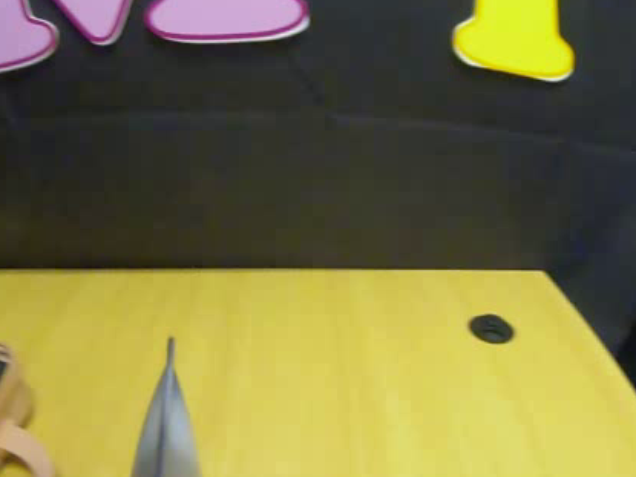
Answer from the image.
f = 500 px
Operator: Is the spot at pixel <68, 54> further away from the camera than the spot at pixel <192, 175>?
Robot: no
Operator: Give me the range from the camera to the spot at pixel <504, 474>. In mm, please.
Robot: roughly 347 mm
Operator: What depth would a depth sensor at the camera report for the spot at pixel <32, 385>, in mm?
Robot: roughly 400 mm
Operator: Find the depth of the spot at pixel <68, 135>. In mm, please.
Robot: roughly 476 mm
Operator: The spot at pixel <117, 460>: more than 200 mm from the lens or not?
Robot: yes
